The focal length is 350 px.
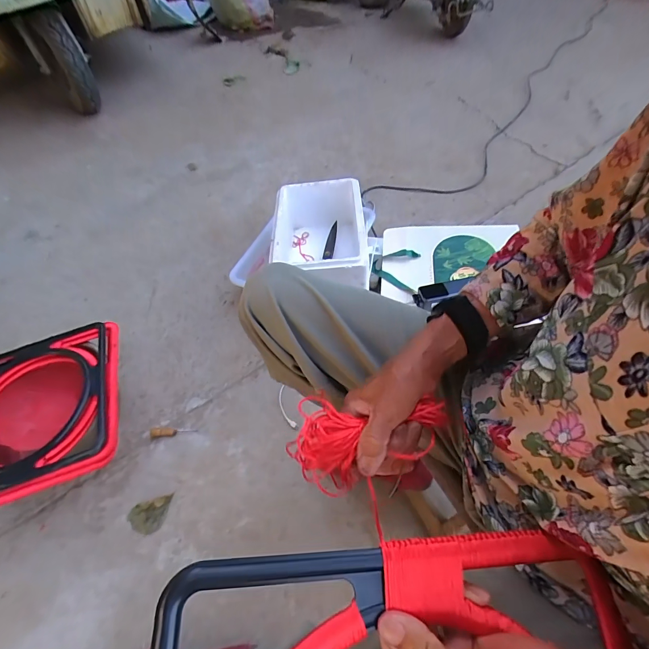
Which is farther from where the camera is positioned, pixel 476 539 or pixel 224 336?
pixel 224 336

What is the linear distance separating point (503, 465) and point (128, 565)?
698mm

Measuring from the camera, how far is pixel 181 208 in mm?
1325

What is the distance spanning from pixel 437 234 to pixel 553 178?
0.626 m

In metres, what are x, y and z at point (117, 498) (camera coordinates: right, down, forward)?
(-0.444, 0.374, 0.746)

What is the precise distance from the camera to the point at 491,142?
4.301 ft

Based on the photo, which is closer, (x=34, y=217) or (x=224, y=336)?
(x=224, y=336)

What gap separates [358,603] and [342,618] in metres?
0.013

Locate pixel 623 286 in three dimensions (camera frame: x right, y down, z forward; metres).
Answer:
(0.171, -0.022, 0.199)

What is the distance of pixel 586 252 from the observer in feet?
0.980

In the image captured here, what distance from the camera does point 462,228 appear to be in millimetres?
916

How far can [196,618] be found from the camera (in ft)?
1.926

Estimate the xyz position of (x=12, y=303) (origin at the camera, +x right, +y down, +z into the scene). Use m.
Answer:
(-0.997, -0.066, 1.110)

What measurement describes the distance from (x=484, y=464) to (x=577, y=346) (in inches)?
5.92

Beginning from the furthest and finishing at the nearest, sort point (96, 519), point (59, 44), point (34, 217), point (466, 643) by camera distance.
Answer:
point (59, 44)
point (34, 217)
point (96, 519)
point (466, 643)

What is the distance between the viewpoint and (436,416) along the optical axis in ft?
1.100

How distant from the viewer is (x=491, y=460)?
32.2 centimetres

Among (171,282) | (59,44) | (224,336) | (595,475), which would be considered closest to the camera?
(595,475)

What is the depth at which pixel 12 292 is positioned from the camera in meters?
1.142

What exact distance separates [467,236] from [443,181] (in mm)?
391

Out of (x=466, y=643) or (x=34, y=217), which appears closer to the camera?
(x=466, y=643)

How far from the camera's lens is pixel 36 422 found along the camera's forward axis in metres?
0.836

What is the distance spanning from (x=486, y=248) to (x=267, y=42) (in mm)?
1921
